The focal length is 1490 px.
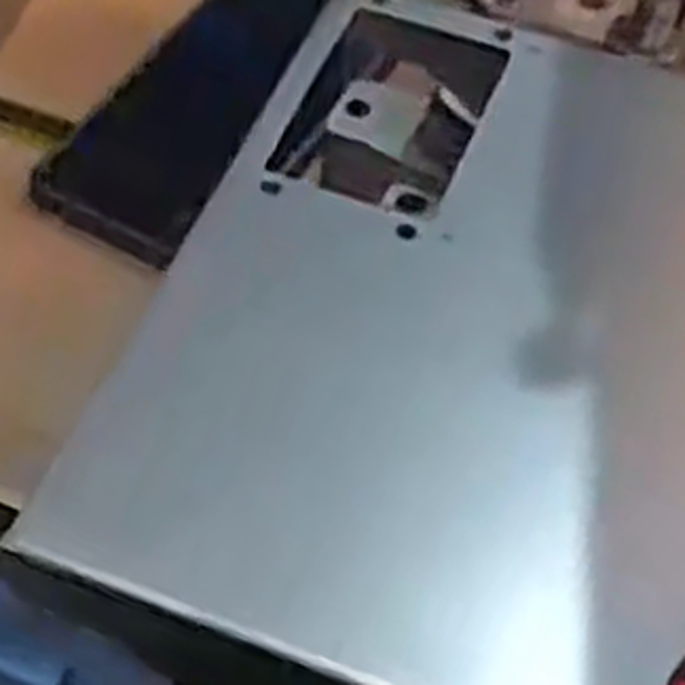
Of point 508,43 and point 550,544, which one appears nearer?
point 550,544

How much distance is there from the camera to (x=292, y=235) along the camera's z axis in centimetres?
36.5

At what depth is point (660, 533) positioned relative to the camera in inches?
12.67

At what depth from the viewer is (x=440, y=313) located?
0.357 m

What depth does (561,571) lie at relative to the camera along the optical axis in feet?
1.036

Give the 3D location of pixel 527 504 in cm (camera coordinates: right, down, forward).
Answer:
(4.0, 3.5, 32.6)

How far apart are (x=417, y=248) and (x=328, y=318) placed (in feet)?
0.108

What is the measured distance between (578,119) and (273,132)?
80 millimetres

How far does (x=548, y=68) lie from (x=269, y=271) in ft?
0.363

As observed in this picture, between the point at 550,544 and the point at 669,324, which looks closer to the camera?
the point at 550,544

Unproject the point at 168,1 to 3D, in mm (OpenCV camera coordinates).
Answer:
(-76, -148, 642)

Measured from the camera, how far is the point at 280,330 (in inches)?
13.64

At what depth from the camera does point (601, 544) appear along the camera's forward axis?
0.319m

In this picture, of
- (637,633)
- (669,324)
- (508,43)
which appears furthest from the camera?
(508,43)

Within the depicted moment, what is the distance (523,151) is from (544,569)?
121mm

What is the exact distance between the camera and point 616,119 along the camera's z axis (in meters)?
0.404

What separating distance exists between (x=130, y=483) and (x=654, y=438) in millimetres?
117

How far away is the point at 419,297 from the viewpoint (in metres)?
0.359

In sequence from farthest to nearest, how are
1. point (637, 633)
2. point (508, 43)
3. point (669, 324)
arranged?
point (508, 43) → point (669, 324) → point (637, 633)

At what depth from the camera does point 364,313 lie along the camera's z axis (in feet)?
1.160

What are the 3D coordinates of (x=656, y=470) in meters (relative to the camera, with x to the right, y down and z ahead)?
(0.068, 0.028, 0.333)

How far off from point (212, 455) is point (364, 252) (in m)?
0.068
